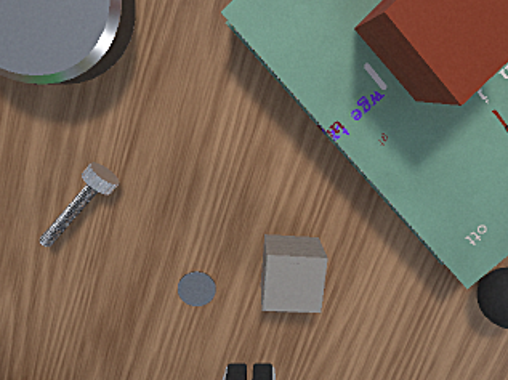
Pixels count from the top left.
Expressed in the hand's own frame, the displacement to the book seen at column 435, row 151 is 0.099 m to the right, 0.090 m up and 0.064 m forward.
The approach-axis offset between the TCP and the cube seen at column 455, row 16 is 0.012 m.
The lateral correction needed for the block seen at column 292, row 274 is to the right.
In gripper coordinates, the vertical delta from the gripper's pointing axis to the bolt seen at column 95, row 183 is 0.072 m up.
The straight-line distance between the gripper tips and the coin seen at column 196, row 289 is 0.101 m.
